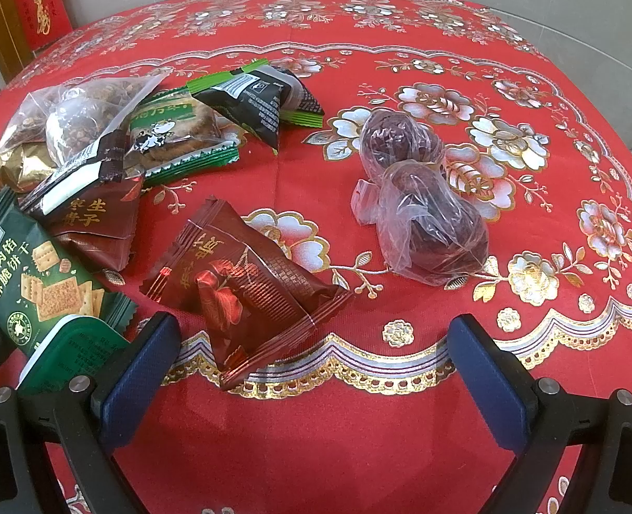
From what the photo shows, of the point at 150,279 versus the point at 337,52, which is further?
the point at 337,52

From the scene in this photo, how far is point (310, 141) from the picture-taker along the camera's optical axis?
170mm

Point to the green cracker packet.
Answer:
(32,281)

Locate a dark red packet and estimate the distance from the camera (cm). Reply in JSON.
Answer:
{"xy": [245, 296], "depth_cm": 9.0}

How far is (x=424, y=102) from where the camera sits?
195 millimetres

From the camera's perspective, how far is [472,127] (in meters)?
0.182

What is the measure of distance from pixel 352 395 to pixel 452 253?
5.9 centimetres

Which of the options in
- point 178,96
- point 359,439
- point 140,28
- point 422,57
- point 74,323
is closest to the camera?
point 74,323

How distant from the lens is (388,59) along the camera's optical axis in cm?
23.0

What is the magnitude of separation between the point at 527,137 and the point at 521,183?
54mm

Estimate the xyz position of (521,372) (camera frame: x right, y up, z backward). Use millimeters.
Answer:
(57, -33, -72)

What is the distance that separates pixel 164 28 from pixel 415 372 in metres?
0.436

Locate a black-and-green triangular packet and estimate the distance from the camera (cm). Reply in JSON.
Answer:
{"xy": [261, 103], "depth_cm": 14.1}

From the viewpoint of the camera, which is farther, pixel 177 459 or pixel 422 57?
pixel 422 57

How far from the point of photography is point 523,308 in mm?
119

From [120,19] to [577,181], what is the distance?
657 millimetres

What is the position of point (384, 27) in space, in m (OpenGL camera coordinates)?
(0.075, 0.244, -0.275)

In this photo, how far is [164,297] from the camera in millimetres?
115

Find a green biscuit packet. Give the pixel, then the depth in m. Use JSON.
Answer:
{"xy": [173, 135], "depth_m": 0.140}

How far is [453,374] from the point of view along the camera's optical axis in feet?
0.352

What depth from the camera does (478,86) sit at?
8.45 inches
